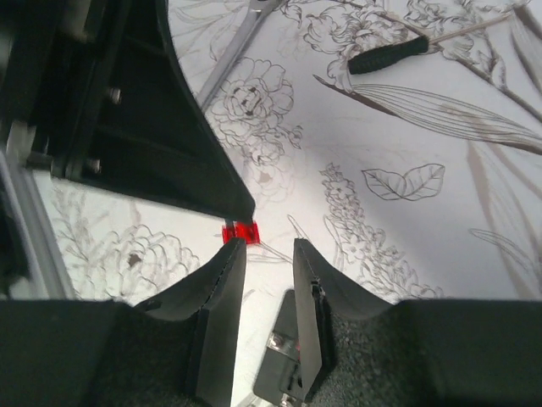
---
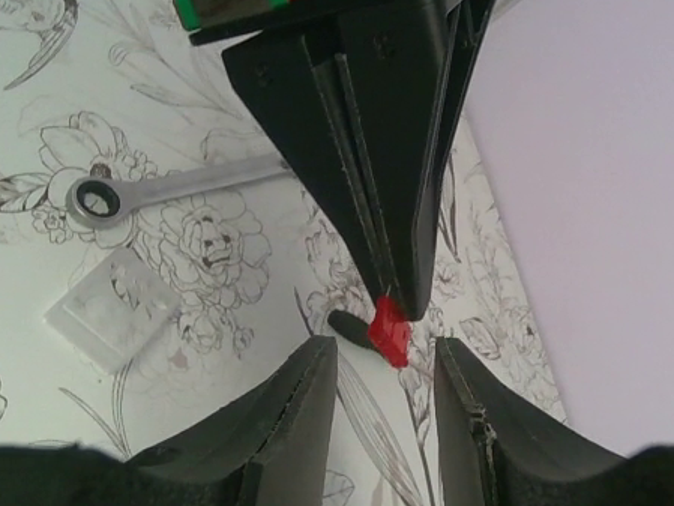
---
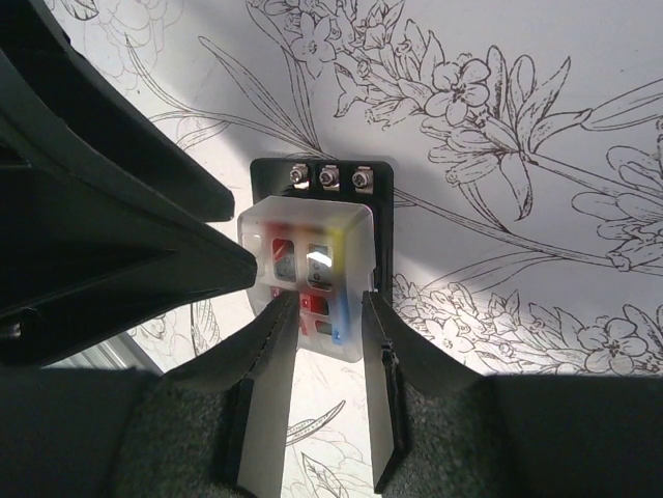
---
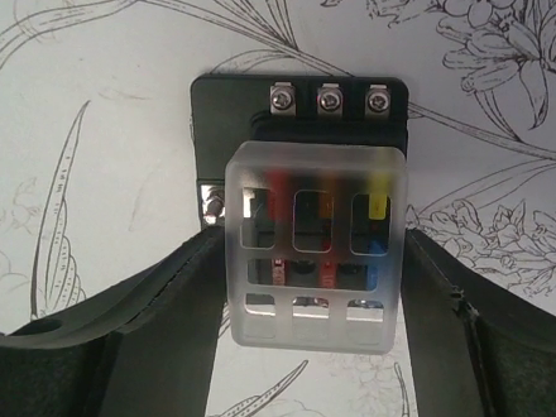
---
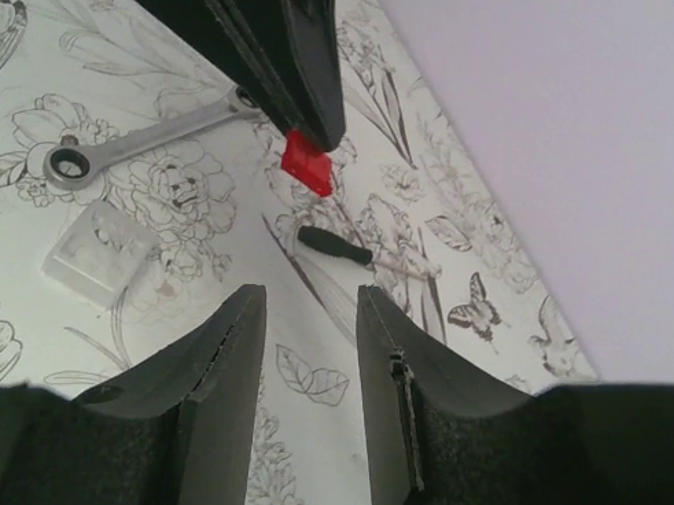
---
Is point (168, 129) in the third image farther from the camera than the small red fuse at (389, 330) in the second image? yep
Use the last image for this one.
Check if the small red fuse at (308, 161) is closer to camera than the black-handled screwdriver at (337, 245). yep
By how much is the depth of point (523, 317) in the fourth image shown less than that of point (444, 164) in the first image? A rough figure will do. 197 mm
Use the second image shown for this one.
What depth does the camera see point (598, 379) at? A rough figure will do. 663 mm
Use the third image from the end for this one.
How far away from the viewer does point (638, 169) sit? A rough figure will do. 119 mm
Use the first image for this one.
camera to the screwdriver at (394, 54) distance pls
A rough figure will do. 312 mm
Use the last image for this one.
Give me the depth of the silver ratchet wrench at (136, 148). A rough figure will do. 416 mm
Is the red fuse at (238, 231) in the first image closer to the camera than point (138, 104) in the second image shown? yep
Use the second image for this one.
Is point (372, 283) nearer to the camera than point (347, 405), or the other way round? point (372, 283)
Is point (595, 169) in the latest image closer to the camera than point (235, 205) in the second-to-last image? nope
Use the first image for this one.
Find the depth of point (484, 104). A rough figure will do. 283 mm
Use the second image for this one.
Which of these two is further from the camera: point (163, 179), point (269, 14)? point (163, 179)
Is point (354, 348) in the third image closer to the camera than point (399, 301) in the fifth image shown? yep
